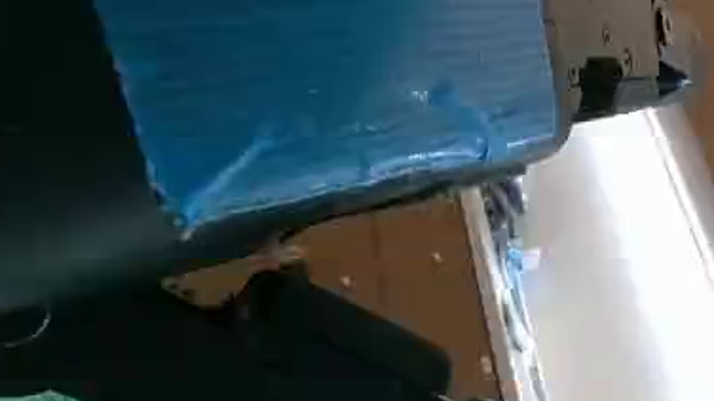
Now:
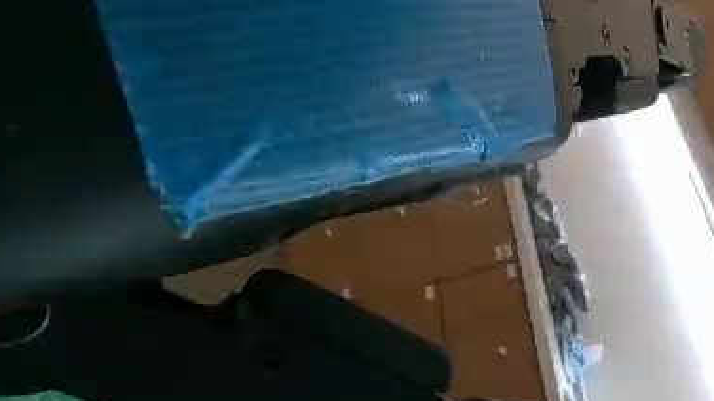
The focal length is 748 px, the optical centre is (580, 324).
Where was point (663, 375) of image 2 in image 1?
[602, 279]
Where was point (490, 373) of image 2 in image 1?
[427, 288]
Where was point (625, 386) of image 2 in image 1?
[564, 291]
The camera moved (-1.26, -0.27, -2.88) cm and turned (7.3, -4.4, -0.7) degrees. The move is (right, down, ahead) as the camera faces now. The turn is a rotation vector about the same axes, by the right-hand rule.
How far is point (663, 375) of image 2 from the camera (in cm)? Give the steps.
In image 1: (602, 279)
Lens distortion: small
Corrected for the turn = (602, 279) rotated by (-7.3, 4.4, 0.7) degrees = (660, 375)
Disparity in x = 660 − 663 = -3 px, too small to triangulate
Estimated depth ≈ 225.0 cm
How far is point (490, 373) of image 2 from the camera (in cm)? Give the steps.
In image 1: (427, 288)
Lens distortion: small
Corrected for the turn = (427, 288) rotated by (-7.3, 4.4, 0.7) degrees = (486, 382)
Disparity in y = 382 − 373 = 9 px, too small to triangulate
Estimated depth ≈ 210.1 cm
